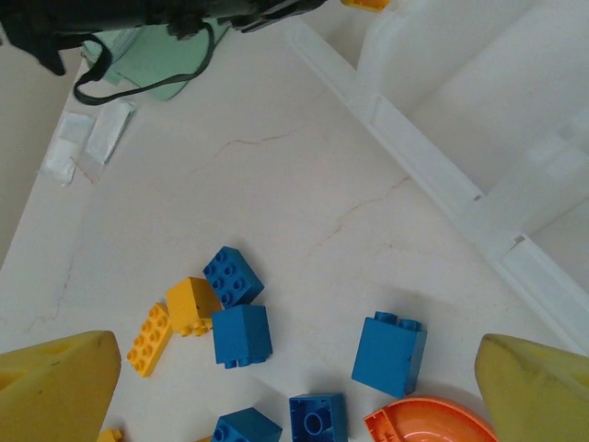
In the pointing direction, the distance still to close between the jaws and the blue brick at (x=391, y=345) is 8.7 cm.
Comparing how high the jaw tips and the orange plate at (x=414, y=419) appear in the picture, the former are higher.
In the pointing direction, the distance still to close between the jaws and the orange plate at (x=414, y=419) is 6.9 cm.
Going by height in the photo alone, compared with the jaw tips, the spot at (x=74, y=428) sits lower.
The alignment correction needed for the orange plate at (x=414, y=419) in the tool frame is 7.0 cm to the right and 12.8 cm down.
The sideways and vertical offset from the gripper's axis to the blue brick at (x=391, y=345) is 5.6 cm to the right and 8.8 cm down.
